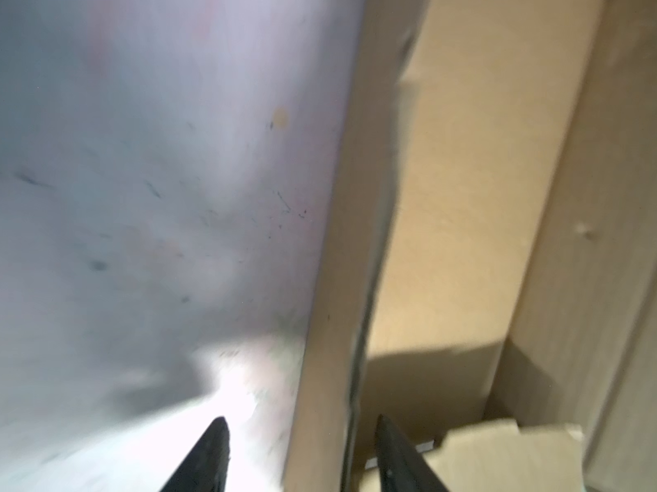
Need depth of pixel (220, 354) from the camera. Answer in cm. Digits only.
9.9
does pixel (585, 350) sit closer to the lens than pixel (143, 418) does
(Y/N)
N
Say which is nearer to the lens: pixel (226, 145) or pixel (600, 180).
pixel (226, 145)
Identify the one closer to the camera: pixel (502, 305) or pixel (536, 35).
pixel (536, 35)
Estimate the true distance between pixel (220, 354) and pixel (502, 305). Answer in cm. Digits only.
16.5
